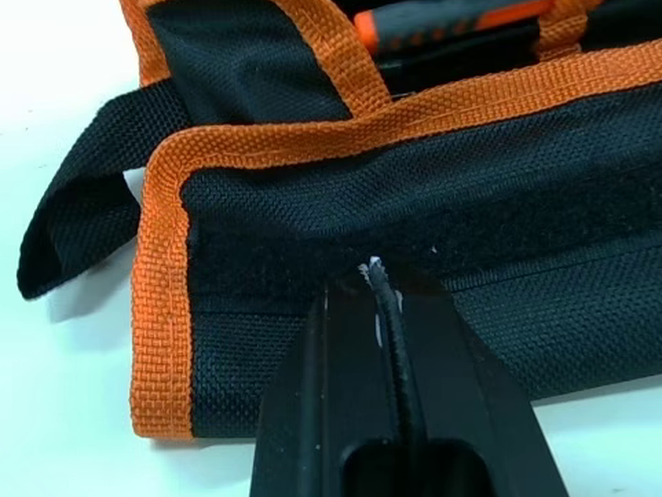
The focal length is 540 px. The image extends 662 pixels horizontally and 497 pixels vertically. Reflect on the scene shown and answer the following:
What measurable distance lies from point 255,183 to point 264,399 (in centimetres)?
5.0

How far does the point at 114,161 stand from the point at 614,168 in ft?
0.311

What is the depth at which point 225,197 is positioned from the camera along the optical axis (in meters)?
0.106

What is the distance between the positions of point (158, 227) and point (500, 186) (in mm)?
66

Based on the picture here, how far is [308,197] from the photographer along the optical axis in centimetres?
10.6

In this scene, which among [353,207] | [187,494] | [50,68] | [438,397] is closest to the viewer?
[438,397]

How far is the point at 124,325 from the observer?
10.3 centimetres

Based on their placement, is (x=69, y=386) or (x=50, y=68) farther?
(x=50, y=68)

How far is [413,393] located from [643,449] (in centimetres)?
4.7

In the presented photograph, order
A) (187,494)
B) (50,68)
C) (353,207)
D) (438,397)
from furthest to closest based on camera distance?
(50,68), (353,207), (187,494), (438,397)

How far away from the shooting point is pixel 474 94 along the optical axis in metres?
0.105

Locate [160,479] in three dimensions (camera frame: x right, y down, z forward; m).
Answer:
(-0.028, 0.038, 0.087)

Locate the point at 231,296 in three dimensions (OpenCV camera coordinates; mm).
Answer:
(-19, 9, 100)

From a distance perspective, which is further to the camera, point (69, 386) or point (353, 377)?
point (69, 386)

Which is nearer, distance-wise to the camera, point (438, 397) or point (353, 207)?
point (438, 397)

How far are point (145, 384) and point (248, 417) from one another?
18 mm

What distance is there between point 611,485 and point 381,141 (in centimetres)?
7.1

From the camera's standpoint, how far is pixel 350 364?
6.9 cm

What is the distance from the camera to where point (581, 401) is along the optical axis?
3.57 inches

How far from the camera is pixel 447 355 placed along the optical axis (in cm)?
7.0

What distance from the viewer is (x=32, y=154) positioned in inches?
5.33

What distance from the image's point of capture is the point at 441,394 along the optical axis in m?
0.065

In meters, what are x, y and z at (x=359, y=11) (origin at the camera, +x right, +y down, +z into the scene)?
(0.005, -0.045, 0.101)
